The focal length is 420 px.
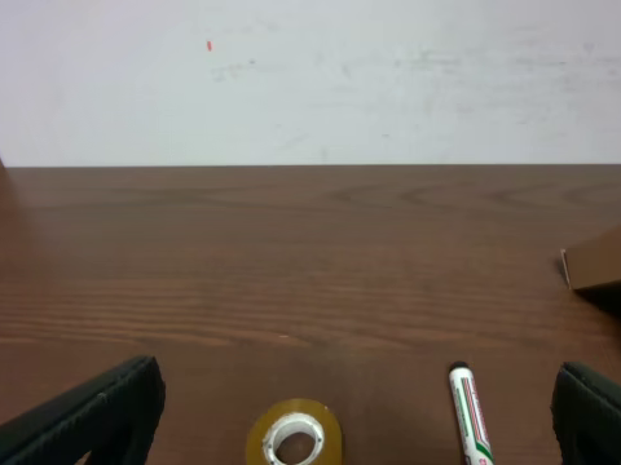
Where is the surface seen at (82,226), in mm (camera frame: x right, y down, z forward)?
(-262, -7, 514)

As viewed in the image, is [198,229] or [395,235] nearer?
[395,235]

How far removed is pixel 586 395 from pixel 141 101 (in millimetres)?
620

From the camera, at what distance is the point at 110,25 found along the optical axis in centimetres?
53.9

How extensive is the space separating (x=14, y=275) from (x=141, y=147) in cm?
25.4

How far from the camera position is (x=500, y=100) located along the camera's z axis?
0.516m

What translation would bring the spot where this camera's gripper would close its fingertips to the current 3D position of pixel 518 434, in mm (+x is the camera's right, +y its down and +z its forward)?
(119, 92, 151)

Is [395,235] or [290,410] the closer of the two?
[290,410]

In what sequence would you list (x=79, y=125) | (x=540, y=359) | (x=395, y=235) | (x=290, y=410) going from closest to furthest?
(x=290, y=410)
(x=540, y=359)
(x=395, y=235)
(x=79, y=125)

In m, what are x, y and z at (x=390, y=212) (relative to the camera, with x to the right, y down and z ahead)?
(0.094, -0.024, 0.488)

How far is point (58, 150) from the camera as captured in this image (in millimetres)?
651

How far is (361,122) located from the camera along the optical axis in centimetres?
55.7

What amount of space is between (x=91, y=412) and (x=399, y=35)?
0.515 meters

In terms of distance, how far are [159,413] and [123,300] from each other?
318mm

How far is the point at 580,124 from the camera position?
0.518m

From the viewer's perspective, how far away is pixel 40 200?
0.580 m

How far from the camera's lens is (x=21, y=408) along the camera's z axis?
302 millimetres

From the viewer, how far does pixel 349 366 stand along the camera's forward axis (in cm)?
30.5

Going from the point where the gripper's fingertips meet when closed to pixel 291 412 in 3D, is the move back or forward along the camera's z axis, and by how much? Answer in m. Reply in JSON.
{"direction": "forward", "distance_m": 0.161}

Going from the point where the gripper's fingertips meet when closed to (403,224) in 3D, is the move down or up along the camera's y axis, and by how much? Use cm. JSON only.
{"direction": "up", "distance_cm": 4.3}

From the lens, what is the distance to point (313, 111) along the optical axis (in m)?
0.559

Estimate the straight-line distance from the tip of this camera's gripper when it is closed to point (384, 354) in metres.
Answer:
0.227

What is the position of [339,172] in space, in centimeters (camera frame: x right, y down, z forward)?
(4.2, -8.5, 59.3)

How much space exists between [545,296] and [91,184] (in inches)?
23.07

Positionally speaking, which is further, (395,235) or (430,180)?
(430,180)

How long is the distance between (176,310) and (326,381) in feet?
0.499

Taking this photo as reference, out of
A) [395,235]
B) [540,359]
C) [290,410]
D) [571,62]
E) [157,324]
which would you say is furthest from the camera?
[571,62]
